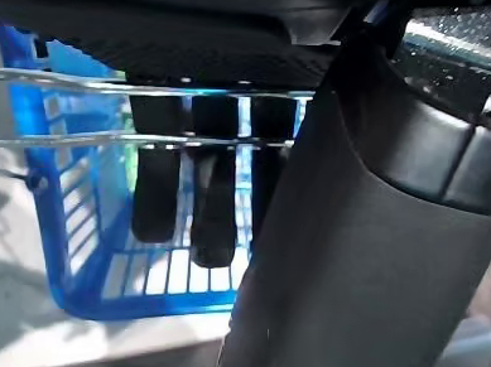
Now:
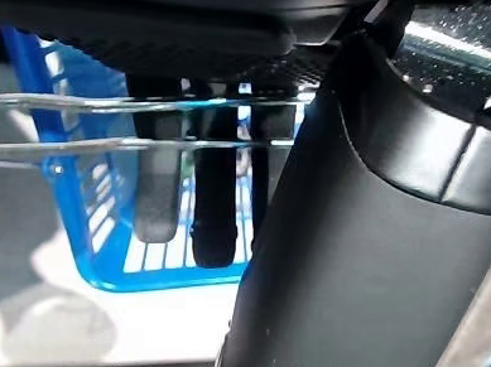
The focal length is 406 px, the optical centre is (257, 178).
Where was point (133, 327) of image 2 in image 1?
hidden
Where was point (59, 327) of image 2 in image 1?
hidden
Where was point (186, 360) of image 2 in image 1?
hidden
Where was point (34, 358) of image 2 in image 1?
[147, 343]
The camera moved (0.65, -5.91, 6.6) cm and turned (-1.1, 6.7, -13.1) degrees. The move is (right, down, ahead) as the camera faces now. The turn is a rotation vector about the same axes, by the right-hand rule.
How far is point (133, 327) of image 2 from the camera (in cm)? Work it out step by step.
Same point in image 1: hidden, so can't triangulate
Depth ≈ 63.9 cm
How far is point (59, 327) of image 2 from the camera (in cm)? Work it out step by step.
Same point in image 1: hidden, so can't triangulate
Depth ≈ 59.6 cm
